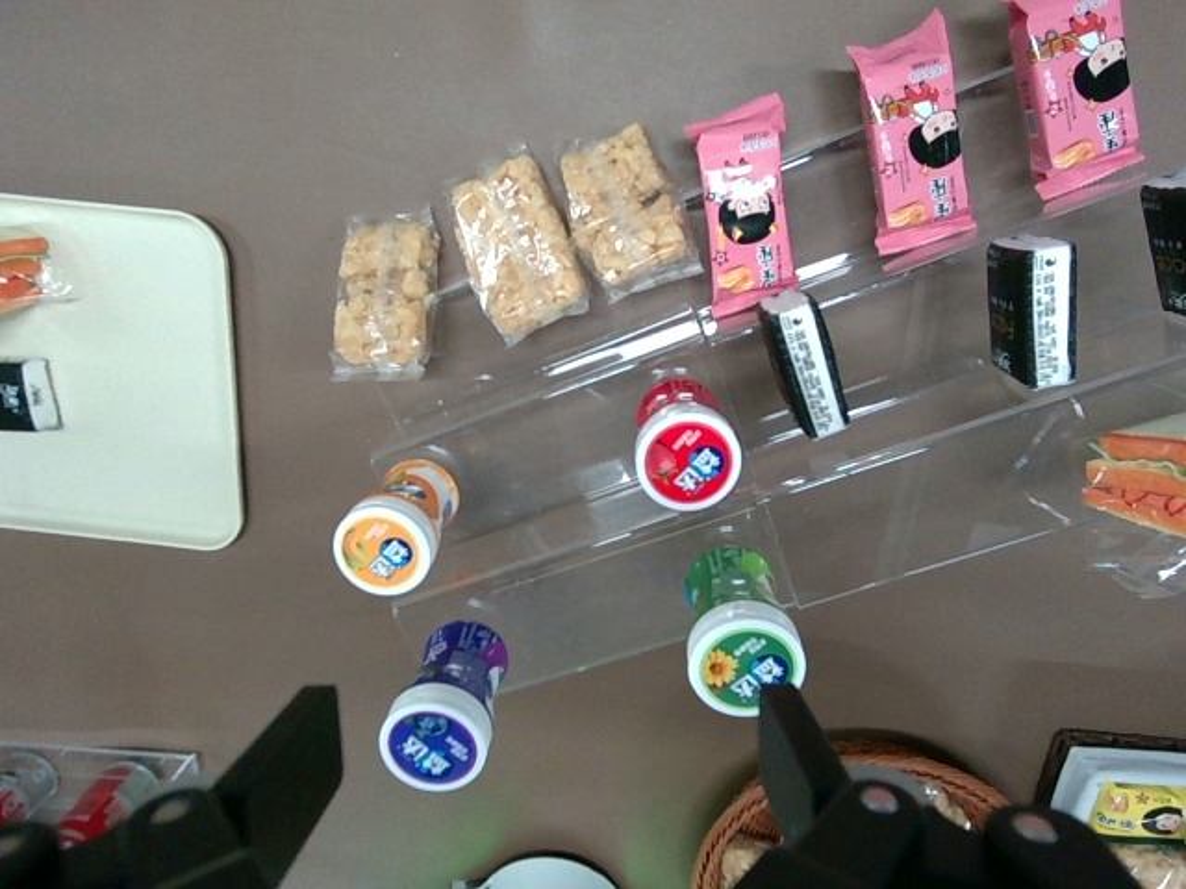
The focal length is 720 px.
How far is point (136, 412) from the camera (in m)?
0.555
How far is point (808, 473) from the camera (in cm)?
54.1
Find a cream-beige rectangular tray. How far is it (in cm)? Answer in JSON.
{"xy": [138, 467], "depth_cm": 56.8}
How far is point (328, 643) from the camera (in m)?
0.610
